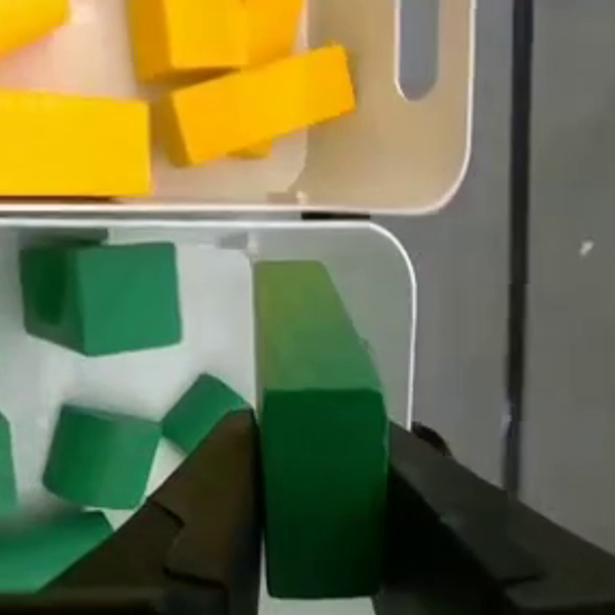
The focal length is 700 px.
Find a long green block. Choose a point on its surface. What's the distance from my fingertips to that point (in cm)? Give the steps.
Where the fingertips would meet: pixel (294, 446), depth ≈ 10.9 cm
Long green block: pixel (319, 456), depth ≈ 8.1 cm
Forward = object depth - fingertip depth = 8.1 - 10.9 = -2.8 cm
Right of the fingertips ≈ 0.0 cm
Down from the fingertips ≈ -0.4 cm
Distance = √(forward² + right² + down²) = √((-2.8)² + 0.0² + (-0.4)²) = 2.8 cm
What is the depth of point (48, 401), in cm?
24.6
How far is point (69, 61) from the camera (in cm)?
23.5
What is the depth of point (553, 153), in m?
1.628
